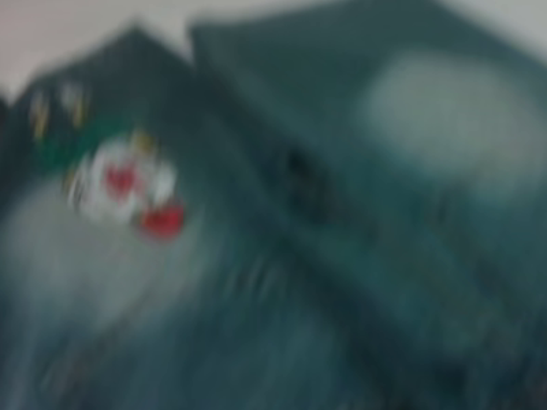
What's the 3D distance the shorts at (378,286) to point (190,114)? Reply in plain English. That's roughly 20.1 cm.
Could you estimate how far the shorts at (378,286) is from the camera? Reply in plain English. 39.1 cm.
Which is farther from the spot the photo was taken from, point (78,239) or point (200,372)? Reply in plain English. point (78,239)
